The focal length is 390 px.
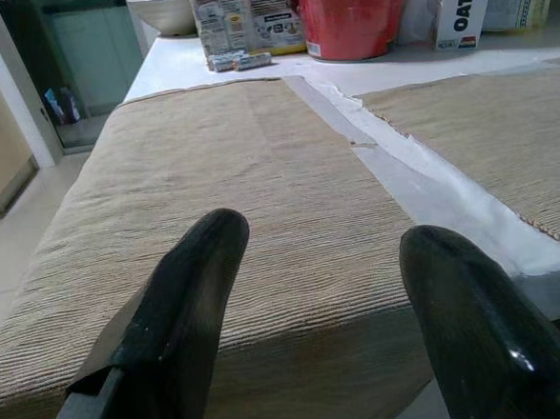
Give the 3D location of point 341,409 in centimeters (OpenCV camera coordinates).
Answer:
(2.6, 8.4, 16.4)

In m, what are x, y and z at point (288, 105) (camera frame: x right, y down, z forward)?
(0.007, -0.088, 0.326)

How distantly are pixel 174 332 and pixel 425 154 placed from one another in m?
0.203

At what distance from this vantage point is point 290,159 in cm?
24.1

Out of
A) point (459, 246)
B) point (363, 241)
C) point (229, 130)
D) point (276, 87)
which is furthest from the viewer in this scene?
point (276, 87)

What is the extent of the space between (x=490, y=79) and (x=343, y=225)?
0.241m

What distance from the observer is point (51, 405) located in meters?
0.127

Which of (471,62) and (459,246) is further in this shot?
(471,62)

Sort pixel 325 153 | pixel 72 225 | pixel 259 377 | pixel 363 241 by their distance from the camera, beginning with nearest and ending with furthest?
pixel 259 377 < pixel 363 241 < pixel 72 225 < pixel 325 153

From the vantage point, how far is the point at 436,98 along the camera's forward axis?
302 mm

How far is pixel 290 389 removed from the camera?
14.7 centimetres

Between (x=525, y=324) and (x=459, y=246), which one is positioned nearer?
(x=525, y=324)

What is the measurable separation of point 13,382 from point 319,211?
5.27 inches

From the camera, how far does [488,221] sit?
170mm

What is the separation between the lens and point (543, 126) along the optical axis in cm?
24.1

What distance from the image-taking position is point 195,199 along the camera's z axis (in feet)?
0.695

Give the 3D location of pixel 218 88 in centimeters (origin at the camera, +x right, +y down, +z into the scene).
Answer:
(-6.0, -12.0, 38.5)

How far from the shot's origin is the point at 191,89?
0.386 metres

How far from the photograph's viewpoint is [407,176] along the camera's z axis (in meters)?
0.210

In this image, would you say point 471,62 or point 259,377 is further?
point 471,62

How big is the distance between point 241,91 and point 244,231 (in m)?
0.286

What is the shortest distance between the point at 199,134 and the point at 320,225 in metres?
0.148

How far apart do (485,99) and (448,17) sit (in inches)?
6.48
